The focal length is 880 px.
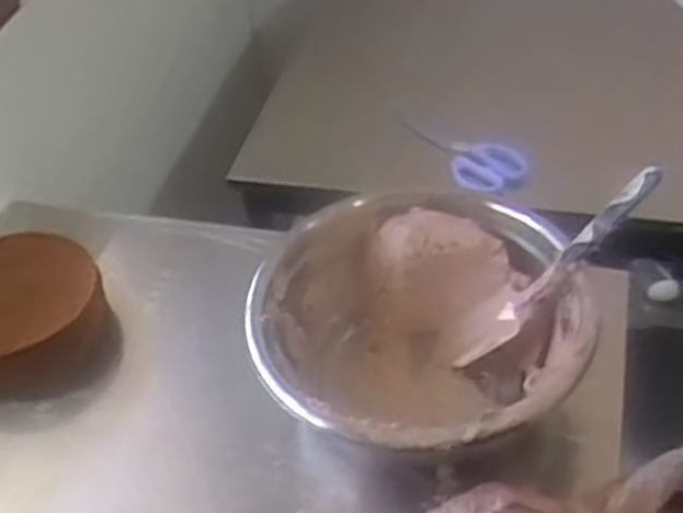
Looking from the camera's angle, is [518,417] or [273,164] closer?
[518,417]

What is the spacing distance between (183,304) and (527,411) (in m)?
0.389

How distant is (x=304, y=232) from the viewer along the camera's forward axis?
2.478 ft

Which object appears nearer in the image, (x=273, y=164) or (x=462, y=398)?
(x=462, y=398)

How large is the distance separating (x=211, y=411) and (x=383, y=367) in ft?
0.521

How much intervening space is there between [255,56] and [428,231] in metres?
0.899

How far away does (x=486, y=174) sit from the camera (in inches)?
38.95

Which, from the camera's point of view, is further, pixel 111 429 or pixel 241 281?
pixel 241 281

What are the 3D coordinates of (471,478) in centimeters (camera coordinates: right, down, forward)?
(10.6, 18.0, 70.8)

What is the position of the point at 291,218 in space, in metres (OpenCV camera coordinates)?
(-0.062, -0.047, 1.085)

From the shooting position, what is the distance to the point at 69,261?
2.780 feet

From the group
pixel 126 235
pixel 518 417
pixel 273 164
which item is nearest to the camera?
pixel 518 417

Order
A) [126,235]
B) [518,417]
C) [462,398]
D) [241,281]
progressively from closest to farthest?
[518,417] → [462,398] → [241,281] → [126,235]

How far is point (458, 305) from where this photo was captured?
79.3 cm

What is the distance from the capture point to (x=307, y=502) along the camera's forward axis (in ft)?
2.292

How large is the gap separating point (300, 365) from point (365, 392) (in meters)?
0.065

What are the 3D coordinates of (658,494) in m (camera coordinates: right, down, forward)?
(0.222, 0.167, 0.611)

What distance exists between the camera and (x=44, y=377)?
0.793 m

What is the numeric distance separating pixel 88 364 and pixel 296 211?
35.1 cm

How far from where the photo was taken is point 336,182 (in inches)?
59.10

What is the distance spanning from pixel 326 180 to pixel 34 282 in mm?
742

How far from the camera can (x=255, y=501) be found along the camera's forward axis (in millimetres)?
703

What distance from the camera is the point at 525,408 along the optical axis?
61.2cm
